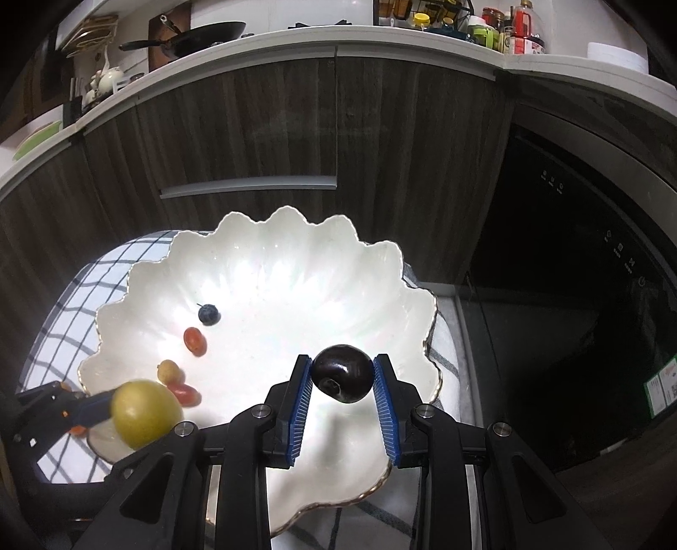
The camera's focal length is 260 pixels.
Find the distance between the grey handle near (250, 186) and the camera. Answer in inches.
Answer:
25.2 in
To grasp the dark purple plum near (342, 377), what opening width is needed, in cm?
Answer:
2.8 cm
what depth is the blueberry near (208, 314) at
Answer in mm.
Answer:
229 mm
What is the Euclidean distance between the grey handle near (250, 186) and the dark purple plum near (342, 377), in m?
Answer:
0.671 m
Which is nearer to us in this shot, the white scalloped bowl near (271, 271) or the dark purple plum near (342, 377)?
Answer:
the dark purple plum
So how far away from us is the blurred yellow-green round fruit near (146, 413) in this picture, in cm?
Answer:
10.7 cm
